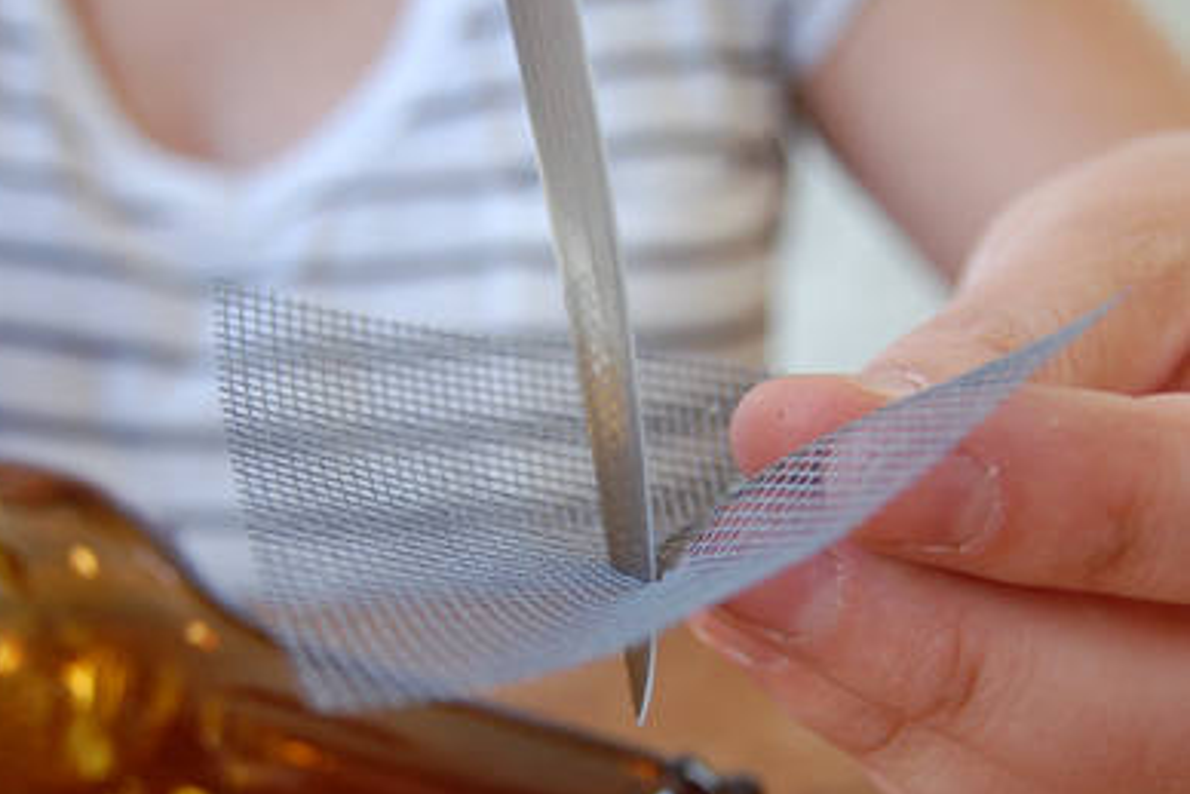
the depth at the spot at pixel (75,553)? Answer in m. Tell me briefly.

Depth: 0.311 m.

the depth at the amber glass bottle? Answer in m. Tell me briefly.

Depth: 0.311 m.

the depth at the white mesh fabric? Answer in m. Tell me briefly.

Depth: 0.284 m.

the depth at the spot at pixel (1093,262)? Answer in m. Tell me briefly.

Depth: 0.285 m.

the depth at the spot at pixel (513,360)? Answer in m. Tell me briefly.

Depth: 0.318 m.

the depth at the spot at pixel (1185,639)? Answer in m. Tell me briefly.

Depth: 0.268 m.

